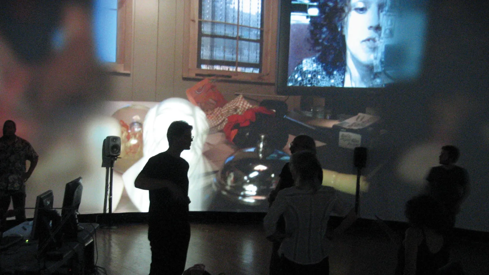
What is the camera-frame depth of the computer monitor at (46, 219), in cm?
273.6
